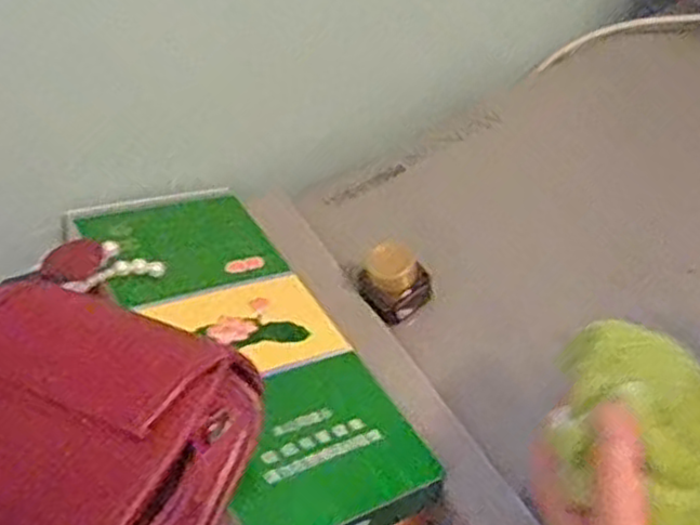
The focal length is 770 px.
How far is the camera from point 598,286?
495mm

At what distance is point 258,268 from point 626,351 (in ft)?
0.875

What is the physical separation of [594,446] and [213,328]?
0.249 meters

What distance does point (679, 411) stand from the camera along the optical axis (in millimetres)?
311

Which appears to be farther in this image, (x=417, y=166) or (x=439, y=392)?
(x=417, y=166)

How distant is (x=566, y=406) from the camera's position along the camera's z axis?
1.069 feet

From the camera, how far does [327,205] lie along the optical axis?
0.578m

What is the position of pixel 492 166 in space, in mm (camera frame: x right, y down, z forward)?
(110, -74, 580)

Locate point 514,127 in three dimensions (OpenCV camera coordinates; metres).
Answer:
(0.131, -0.107, 0.598)

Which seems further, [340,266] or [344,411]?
[340,266]

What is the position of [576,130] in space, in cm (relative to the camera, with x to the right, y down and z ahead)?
(18.0, -10.5, 59.2)

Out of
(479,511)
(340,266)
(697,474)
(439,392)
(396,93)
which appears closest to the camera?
(697,474)

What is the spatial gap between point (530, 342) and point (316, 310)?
13.8 centimetres

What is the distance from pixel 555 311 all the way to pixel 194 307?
8.87 inches

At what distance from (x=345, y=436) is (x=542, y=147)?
11.32 inches

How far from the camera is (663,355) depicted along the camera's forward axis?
0.334 m

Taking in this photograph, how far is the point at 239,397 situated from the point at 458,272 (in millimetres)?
191

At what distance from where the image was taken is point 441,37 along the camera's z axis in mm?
683

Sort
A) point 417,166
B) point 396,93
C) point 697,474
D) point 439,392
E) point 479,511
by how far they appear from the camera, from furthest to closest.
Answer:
point 396,93 → point 417,166 → point 439,392 → point 479,511 → point 697,474

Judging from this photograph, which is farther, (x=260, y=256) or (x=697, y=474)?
(x=260, y=256)

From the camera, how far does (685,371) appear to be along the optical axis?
1.077ft

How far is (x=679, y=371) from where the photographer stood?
1.073 ft

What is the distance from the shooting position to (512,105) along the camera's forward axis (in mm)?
611
